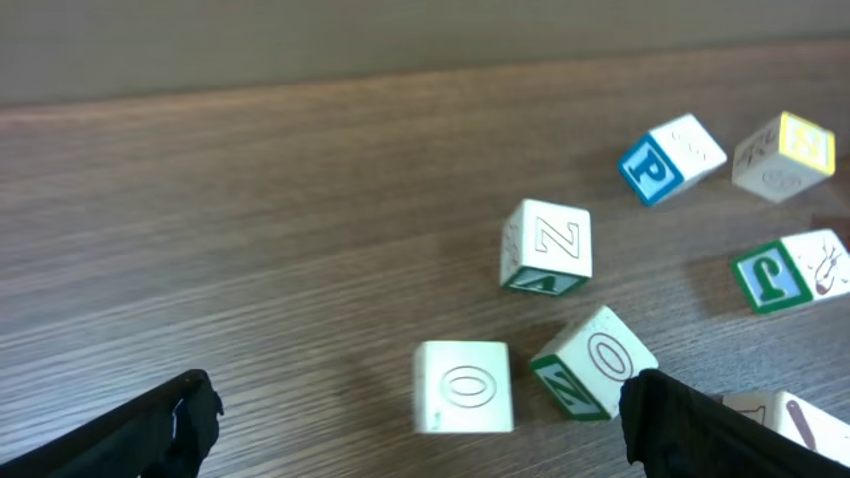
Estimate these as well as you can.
Question: gripper has to go right for the animal-marked cube @ <674, 157>? Return a boolean.
Answer: True

Question: The animal-marked cube @ <674, 157> — how far ahead of the fingertips along the approach axis? Use m.
Answer: 0.13 m.

Question: Along the gripper frame's vertical axis, how far is the animal-marked cube @ <674, 157> from where the gripper points? Use m.
Answer: Up by 0.02 m.

